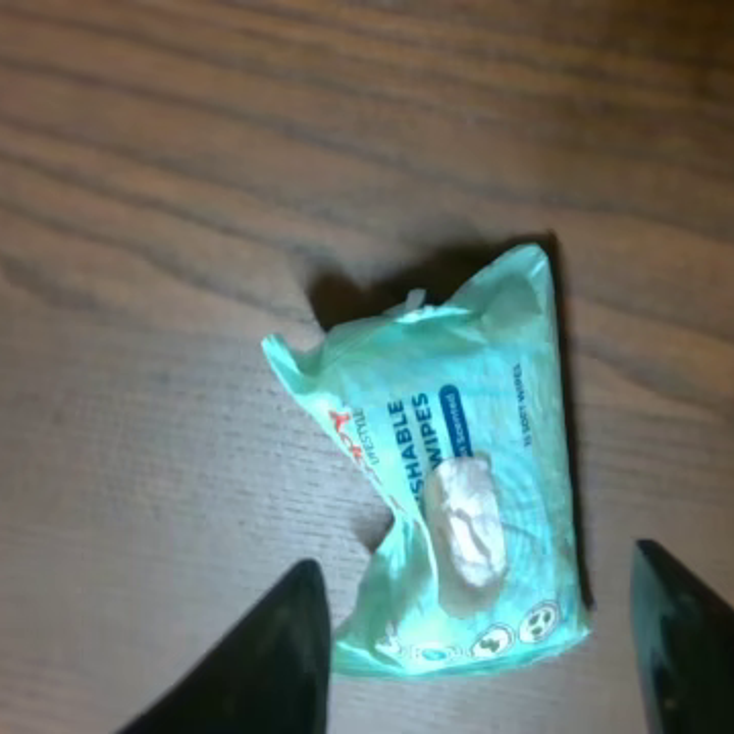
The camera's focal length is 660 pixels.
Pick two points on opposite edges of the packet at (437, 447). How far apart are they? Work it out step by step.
True size ~ 10.1 cm
Edge pixels: (406, 304), (486, 671)
Size in pixels = sqrt((486 - 406)**2 + (671 - 304)**2) = 376 px
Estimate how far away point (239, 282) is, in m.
0.18
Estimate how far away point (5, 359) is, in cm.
19.7
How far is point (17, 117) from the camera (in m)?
0.17
